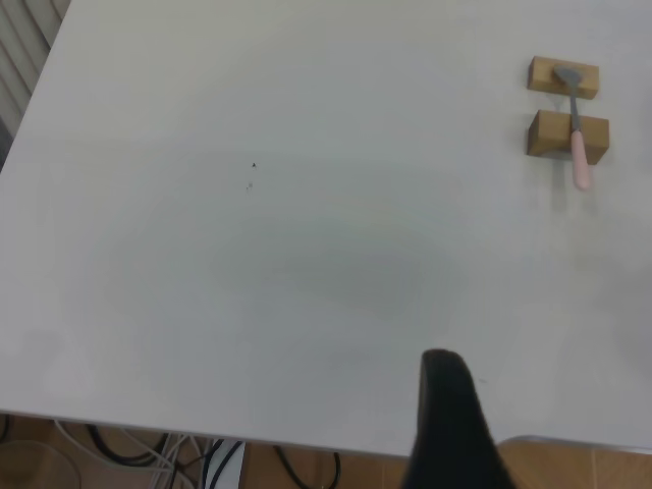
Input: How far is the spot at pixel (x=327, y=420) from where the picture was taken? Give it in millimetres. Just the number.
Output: 447
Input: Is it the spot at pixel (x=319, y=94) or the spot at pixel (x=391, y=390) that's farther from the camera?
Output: spot at pixel (x=319, y=94)
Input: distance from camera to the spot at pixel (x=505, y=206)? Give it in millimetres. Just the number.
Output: 528
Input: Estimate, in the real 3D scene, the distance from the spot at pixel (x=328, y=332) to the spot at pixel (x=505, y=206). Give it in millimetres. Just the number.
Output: 187
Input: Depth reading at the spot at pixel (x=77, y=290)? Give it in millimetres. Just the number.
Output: 482
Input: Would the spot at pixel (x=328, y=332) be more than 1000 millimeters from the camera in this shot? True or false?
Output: False
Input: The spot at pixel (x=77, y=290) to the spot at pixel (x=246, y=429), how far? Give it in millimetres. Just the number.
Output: 169
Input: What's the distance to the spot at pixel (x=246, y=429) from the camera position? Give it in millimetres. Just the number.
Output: 443
